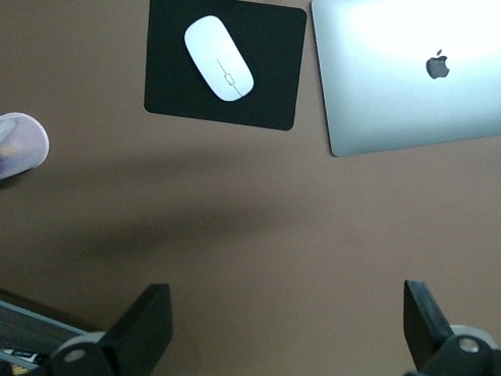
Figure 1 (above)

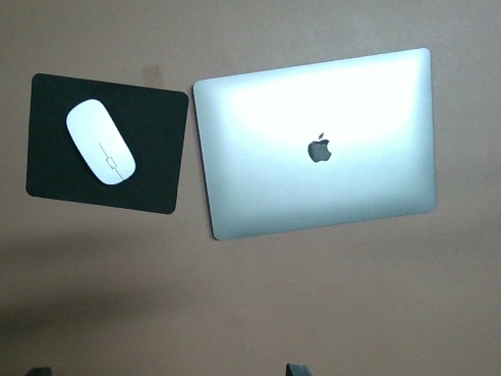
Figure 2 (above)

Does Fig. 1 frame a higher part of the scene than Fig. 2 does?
no
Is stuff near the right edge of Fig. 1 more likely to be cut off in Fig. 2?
no
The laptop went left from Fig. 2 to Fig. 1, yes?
no
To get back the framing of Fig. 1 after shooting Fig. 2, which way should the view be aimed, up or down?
down
